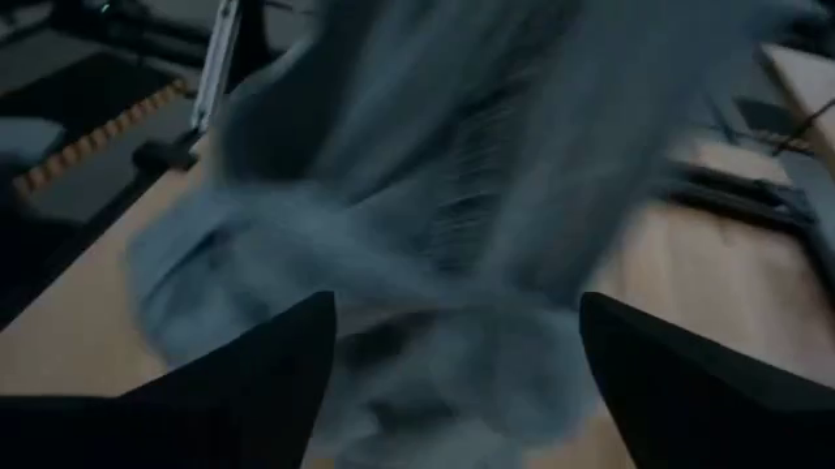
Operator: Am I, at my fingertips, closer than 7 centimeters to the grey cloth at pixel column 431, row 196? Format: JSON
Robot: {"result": true}
